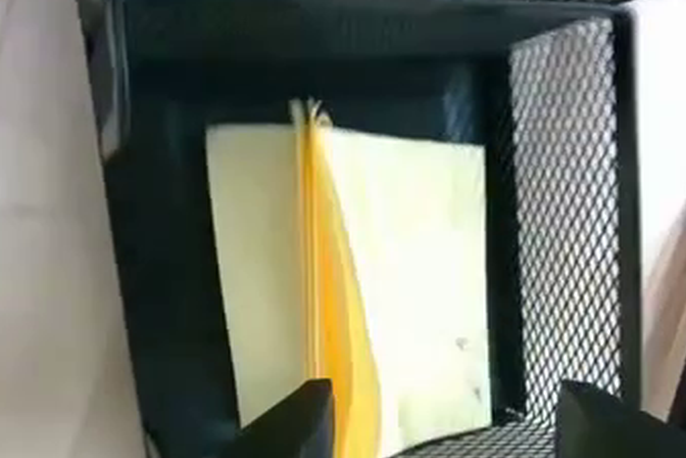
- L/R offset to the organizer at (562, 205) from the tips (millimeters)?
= 31 to the right
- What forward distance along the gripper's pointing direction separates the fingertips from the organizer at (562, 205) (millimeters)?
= 66
